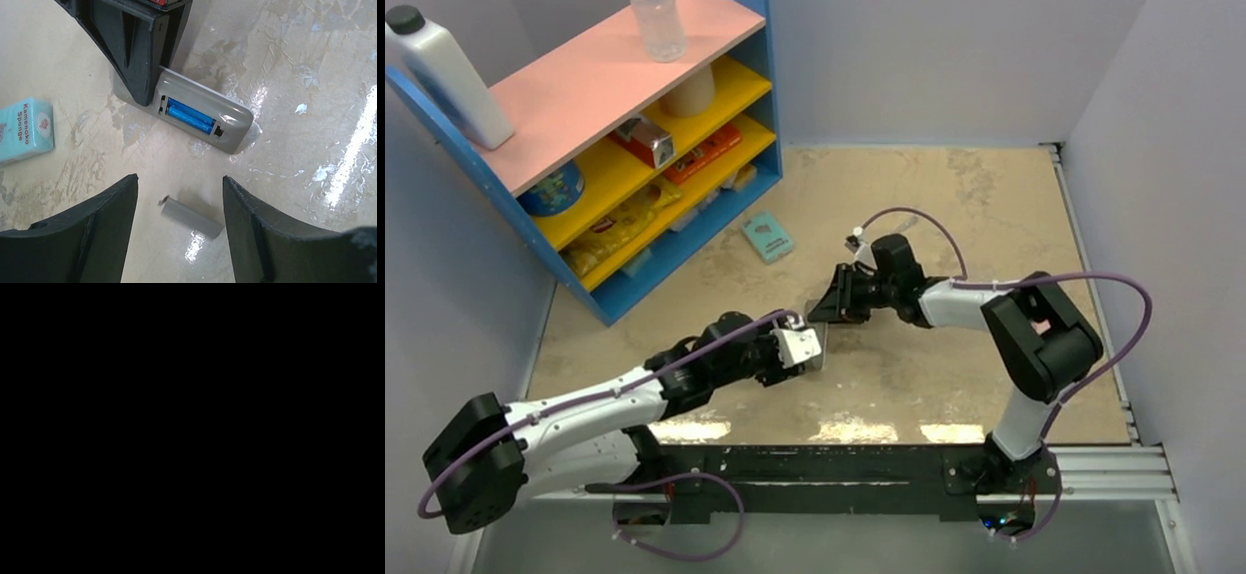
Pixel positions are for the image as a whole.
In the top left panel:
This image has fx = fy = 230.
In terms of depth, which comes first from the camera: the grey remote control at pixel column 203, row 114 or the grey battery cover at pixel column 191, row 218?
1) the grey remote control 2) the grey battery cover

1

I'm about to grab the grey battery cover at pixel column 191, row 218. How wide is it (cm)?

1.9 cm

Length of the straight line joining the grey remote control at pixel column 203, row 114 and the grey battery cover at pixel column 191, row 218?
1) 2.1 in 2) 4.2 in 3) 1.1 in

2

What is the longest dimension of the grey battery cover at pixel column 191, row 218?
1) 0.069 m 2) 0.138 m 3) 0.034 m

1

